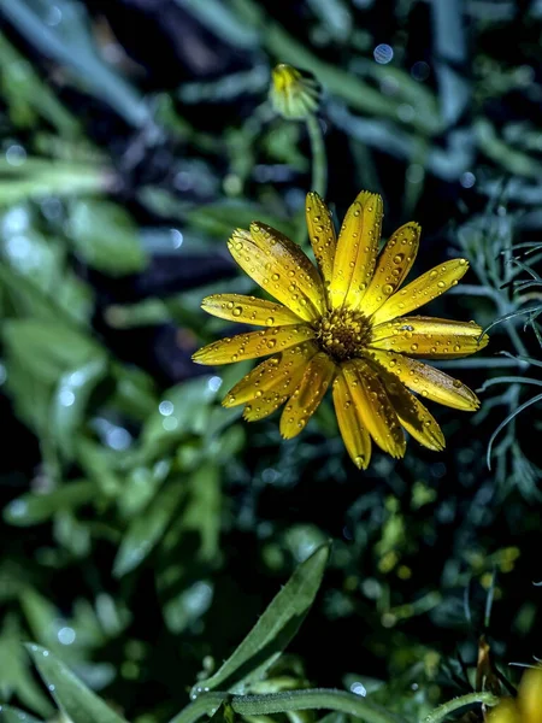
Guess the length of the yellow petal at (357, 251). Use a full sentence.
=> Taking its longest dimension, the yellow petal at (357, 251) measures about 1.9 centimetres.
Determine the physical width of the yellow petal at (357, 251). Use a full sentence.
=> The real-world width of the yellow petal at (357, 251) is close to 0.6 centimetres.
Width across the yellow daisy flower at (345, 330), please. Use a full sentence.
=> The real-world width of the yellow daisy flower at (345, 330) is close to 4.8 centimetres.
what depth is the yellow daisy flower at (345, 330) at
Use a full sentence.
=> The camera sees the yellow daisy flower at (345, 330) at a depth of 21.2 centimetres.
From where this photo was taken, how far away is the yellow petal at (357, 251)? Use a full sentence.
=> The z-distance from the camera to the yellow petal at (357, 251) is 20.5 centimetres.
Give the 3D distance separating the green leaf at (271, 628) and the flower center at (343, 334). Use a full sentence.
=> The vector from the green leaf at (271, 628) to the flower center at (343, 334) has a length of 5.0 centimetres.
